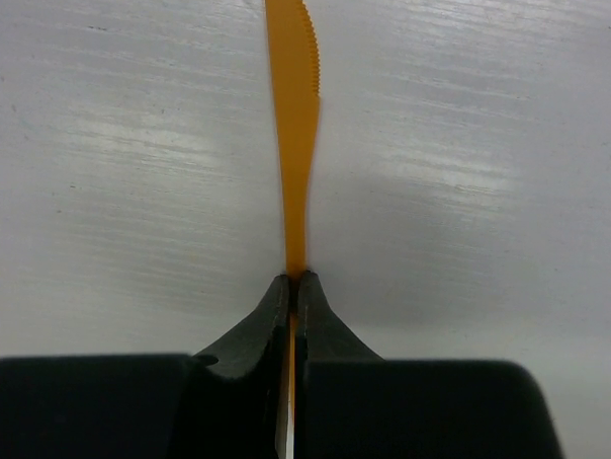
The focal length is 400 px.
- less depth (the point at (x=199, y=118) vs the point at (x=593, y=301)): The point at (x=199, y=118)
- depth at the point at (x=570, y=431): 185 mm
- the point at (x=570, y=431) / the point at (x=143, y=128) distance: 226 mm
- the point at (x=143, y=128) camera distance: 126 mm
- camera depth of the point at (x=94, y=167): 132 mm
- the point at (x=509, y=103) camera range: 119 mm
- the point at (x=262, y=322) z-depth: 98 mm
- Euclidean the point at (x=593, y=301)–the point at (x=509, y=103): 88 mm
